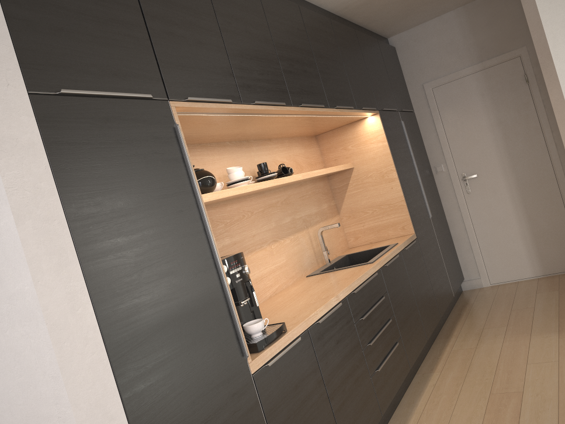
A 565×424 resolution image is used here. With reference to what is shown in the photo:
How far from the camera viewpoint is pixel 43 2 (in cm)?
156

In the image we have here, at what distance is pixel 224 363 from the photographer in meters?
1.86

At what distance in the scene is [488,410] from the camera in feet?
9.28

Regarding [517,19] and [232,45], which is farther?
[517,19]

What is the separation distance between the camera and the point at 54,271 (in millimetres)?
1372

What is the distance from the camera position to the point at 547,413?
2632 mm

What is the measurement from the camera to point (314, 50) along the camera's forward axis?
3.35 m

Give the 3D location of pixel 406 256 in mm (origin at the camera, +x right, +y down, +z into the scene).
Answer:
(932, 334, 3908)

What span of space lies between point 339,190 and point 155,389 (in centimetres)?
314

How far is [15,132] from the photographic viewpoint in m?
1.37

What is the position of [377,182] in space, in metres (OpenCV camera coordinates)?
(0.79, -0.25, 4.32)

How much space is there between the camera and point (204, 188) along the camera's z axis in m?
2.63

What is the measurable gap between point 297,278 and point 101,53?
2.27m

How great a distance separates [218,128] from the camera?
8.95 feet

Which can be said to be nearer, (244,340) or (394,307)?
(244,340)

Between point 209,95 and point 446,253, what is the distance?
3.43 m

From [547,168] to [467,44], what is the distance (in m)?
1.38

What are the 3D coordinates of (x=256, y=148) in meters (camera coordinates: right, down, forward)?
(-0.18, -0.44, 3.60)

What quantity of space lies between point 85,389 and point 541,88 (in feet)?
15.5

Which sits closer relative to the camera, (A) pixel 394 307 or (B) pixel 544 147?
(A) pixel 394 307

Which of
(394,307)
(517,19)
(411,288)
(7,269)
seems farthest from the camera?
(517,19)

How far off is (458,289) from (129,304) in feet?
14.2

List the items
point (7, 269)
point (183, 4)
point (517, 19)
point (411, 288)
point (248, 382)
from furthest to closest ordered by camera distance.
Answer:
point (517, 19) > point (411, 288) > point (183, 4) > point (248, 382) > point (7, 269)
